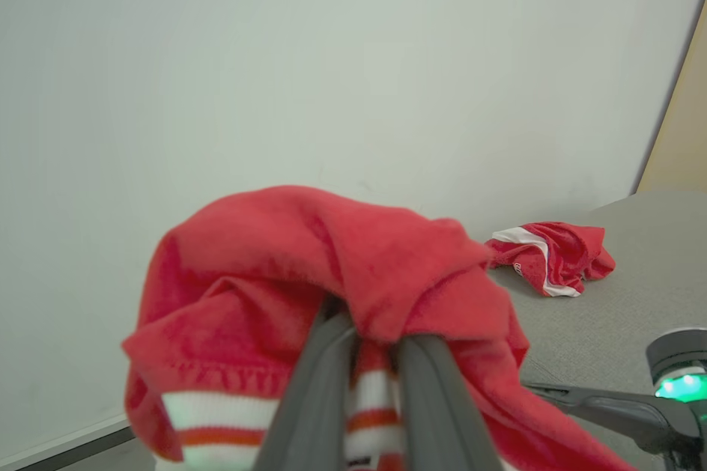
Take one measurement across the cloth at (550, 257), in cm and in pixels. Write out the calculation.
Physical size ~ 12.1 cm
Opposite edges: (550, 222), (550, 296)
Size in pixels = 296 - 222 = 74 px
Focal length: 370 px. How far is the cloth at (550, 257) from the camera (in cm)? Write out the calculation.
Distance = focal length * physical size / size in pixels = 370 * 12.1 / 74 = 60.5 cm
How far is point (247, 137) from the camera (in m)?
0.61
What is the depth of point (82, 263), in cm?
54.9
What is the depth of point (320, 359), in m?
0.08
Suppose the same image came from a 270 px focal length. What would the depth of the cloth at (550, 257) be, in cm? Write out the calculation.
Distance = focal length * physical size / size in pixels = 270 * 12.1 / 74 = 44.1 cm
